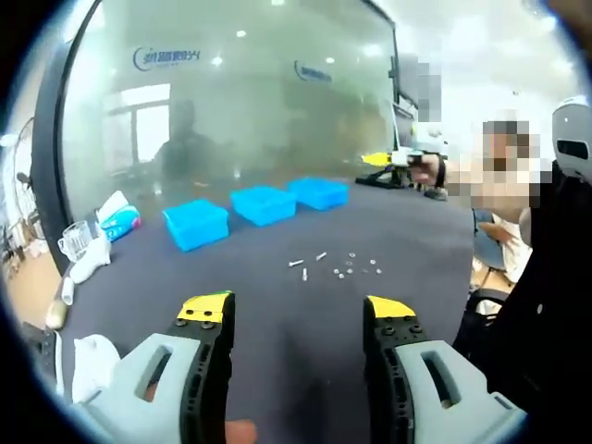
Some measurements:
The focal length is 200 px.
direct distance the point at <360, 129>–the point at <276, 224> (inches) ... 35
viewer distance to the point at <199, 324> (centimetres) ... 7
